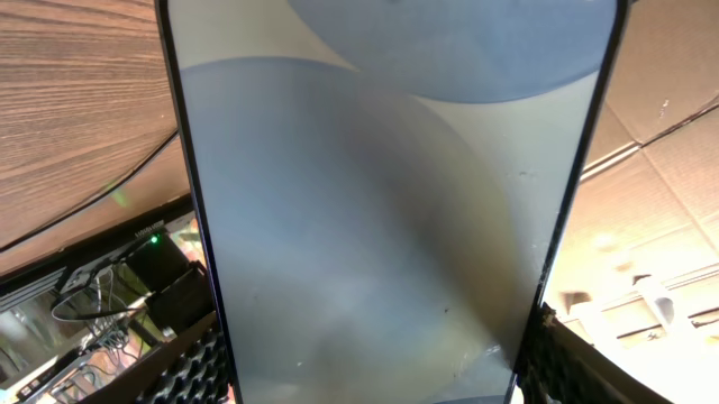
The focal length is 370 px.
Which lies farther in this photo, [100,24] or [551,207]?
[100,24]

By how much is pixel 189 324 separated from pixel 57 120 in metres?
0.29

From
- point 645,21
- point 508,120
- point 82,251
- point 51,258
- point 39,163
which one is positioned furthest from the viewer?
point 645,21

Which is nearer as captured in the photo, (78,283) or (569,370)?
(569,370)

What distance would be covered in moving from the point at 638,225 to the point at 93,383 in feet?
6.44

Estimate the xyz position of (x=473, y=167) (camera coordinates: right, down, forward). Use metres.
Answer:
(0.022, -0.007, 0.070)

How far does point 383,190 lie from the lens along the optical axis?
7.2cm

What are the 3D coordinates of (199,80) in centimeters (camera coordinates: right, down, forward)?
(-2.8, -2.1, 6.3)

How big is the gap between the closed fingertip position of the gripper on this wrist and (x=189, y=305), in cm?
42.1

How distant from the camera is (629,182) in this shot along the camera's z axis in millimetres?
742

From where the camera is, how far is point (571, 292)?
87.3cm

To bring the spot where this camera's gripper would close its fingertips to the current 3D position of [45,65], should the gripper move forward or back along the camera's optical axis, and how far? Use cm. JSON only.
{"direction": "forward", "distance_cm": 9.0}

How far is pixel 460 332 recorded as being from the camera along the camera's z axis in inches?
3.46

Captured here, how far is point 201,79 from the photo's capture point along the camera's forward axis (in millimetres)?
63

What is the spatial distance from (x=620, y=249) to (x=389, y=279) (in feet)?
3.00

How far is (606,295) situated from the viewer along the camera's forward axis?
33.24 inches

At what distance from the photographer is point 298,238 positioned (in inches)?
3.04

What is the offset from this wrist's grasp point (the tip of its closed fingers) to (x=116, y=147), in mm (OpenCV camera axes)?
(-202, -80, 205)

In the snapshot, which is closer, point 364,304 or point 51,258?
point 364,304

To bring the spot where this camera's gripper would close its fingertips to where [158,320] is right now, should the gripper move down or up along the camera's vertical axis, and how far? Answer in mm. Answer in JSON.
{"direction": "down", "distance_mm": 108}

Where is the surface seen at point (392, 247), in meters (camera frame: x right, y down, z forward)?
(0.007, 0.009, 0.078)

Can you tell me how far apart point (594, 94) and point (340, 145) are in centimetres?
4.6

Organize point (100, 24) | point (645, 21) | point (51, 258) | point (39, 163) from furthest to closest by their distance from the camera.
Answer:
point (645, 21), point (51, 258), point (39, 163), point (100, 24)

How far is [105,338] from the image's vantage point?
1.24 meters

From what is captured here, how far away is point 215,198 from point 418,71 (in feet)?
0.15

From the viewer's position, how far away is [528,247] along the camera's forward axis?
0.08 m

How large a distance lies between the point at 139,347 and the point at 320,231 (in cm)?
175.4
